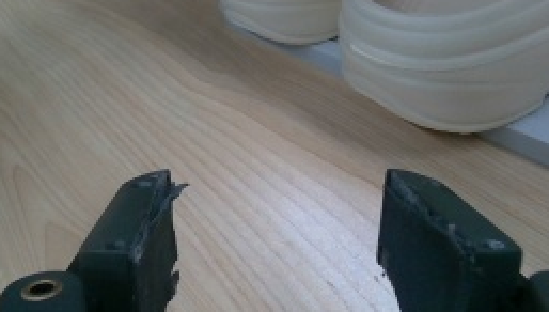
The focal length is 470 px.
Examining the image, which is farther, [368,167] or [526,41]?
[368,167]

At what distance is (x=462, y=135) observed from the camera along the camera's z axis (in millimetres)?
209

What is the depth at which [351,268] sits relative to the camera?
182 mm

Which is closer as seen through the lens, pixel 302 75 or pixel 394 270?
pixel 394 270

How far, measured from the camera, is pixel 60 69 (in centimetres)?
32.3

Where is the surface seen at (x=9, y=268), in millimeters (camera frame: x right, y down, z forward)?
(-135, 57, 224)

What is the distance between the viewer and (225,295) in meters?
0.19

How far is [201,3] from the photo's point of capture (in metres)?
0.33

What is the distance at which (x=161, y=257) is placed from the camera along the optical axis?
0.08 m

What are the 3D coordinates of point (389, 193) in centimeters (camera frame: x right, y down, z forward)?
(2.4, 0.8, 9.9)

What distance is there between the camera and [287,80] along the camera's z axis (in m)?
0.26

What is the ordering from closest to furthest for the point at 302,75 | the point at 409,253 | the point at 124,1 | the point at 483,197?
the point at 409,253, the point at 483,197, the point at 302,75, the point at 124,1

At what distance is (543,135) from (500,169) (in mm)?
20

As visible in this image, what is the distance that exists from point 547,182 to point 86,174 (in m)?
0.22

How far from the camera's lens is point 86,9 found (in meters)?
0.37

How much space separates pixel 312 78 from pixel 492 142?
9.5 centimetres

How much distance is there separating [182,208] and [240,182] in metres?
0.03

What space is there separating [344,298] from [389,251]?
82 mm

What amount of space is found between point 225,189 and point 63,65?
18.4cm

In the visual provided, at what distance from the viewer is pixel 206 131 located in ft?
0.82

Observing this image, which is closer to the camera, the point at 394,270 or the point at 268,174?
the point at 394,270

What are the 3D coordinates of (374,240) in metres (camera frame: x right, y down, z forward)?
(0.040, 0.034, 0.187)

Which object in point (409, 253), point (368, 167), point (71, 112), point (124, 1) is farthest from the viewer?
point (124, 1)
